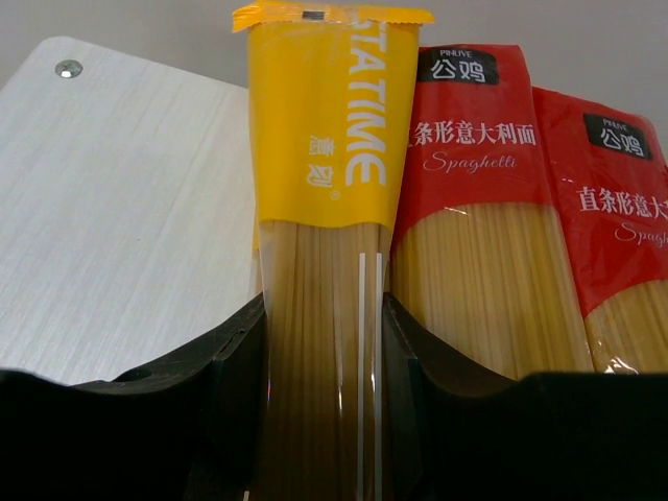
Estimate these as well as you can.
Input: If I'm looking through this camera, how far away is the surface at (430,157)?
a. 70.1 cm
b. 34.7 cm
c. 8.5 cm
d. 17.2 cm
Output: d
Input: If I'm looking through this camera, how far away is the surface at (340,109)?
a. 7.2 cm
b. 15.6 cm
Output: b
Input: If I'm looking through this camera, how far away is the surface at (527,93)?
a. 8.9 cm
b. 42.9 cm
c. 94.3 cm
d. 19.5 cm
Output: d
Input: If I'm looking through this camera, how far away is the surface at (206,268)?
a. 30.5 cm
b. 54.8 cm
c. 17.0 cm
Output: c
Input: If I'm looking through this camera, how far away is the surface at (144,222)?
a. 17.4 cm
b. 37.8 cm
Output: a
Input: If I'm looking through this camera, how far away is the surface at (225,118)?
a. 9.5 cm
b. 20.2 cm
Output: b
